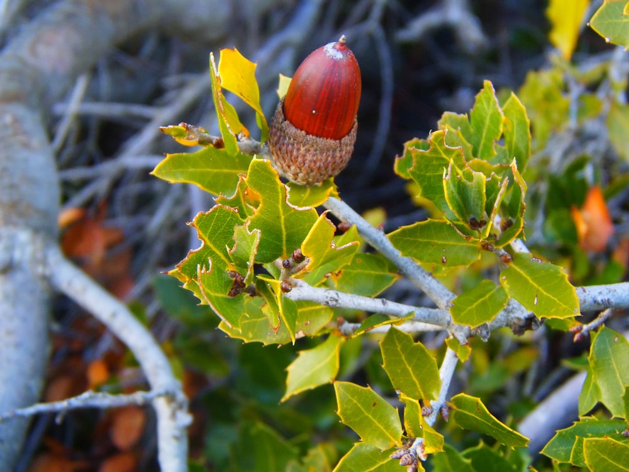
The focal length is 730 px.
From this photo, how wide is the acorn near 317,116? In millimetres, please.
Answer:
approximately 16mm
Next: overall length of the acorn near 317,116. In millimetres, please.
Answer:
approximately 30mm
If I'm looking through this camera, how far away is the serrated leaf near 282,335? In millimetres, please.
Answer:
approximately 138mm
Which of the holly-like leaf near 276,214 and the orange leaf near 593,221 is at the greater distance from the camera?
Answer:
the orange leaf
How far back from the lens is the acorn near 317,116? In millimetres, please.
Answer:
approximately 142mm
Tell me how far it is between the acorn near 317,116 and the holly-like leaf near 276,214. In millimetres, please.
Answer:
approximately 25mm
